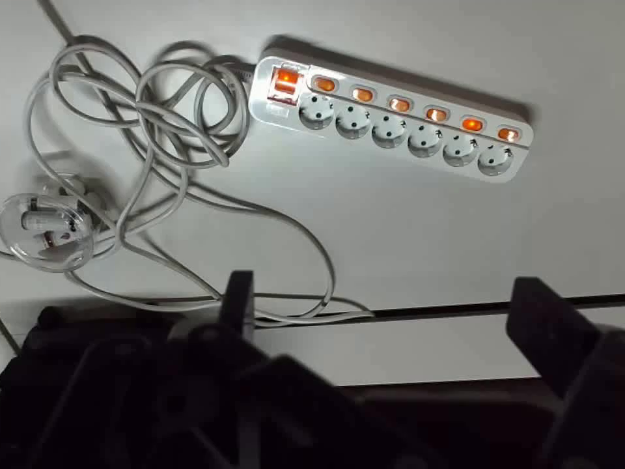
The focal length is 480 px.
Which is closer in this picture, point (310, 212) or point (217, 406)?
point (217, 406)

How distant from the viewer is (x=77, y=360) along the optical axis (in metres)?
0.72

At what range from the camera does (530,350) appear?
15.0 centimetres

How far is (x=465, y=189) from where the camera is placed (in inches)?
24.29

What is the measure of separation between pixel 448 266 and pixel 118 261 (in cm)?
48.0

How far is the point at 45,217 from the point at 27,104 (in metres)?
0.14

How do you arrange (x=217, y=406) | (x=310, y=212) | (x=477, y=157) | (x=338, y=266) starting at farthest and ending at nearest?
1. (x=338, y=266)
2. (x=310, y=212)
3. (x=477, y=157)
4. (x=217, y=406)

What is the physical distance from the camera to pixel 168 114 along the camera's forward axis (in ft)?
1.77

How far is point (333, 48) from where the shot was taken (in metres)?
0.52

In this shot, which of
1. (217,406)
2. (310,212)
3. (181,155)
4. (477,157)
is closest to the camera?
(217,406)

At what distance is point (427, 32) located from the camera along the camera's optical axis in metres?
0.51

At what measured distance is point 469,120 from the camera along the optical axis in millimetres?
530

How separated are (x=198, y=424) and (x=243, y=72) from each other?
470 millimetres

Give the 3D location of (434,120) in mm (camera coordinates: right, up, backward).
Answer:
(133, 125, -530)

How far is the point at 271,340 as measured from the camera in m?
0.78

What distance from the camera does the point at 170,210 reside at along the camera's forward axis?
59.9 centimetres

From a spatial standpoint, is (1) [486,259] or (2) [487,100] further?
(1) [486,259]

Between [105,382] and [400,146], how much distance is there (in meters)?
0.49

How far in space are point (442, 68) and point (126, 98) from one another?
1.176 feet

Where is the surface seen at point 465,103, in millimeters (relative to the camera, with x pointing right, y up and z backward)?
(167, 142, -528)

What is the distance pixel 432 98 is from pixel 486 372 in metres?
0.51

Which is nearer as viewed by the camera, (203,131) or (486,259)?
(203,131)

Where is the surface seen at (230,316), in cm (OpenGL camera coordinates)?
(-2.2, -2.2, -12.7)
